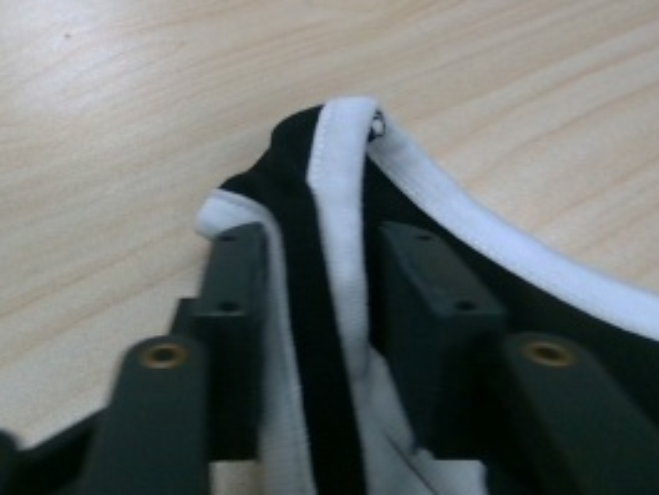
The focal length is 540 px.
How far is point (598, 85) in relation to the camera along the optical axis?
6.27 inches

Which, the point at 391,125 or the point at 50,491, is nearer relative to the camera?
the point at 50,491

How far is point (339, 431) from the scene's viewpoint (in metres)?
0.087

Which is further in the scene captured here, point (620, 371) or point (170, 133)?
point (170, 133)

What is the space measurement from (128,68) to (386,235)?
10.3cm

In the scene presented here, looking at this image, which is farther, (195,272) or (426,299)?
(195,272)

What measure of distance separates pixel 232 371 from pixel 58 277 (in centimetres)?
7.0

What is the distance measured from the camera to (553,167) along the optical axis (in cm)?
14.5

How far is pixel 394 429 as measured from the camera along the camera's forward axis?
90 mm

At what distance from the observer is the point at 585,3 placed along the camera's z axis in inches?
6.90

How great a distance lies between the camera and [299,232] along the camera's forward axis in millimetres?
102

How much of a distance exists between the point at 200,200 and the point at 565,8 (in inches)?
5.13

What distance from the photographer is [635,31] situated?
170mm

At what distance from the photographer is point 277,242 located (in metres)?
0.101

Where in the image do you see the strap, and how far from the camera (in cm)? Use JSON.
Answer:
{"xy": [336, 180], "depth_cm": 10.9}

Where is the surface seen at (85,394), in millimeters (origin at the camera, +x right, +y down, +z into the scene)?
(-51, 31, 110)

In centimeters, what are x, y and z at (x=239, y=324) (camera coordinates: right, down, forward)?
(-1.2, 1.0, 7.2)

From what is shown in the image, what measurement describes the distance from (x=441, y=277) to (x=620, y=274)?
2.82 inches
